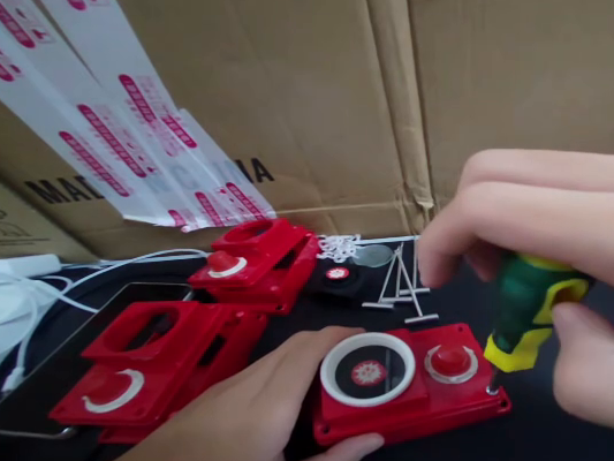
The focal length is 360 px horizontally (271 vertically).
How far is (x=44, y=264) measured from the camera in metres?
0.516

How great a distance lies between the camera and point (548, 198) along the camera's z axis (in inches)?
2.78

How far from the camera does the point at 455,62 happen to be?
27.7cm

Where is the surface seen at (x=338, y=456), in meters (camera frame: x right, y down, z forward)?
(0.016, 0.159, 0.188)

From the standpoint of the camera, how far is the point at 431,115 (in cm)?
31.2

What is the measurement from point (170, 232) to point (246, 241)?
0.410ft

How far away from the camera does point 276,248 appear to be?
36.8cm

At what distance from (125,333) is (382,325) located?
19.2cm

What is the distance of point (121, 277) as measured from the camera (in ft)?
1.579

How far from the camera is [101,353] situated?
0.297 meters

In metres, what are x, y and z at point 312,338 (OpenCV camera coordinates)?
(0.004, 0.085, 0.219)

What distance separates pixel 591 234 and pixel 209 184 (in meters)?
0.378

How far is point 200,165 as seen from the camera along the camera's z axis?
0.390 m

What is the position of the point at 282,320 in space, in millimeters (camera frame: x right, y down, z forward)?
(-20, 110, 350)

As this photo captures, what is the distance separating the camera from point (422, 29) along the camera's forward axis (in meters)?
0.266
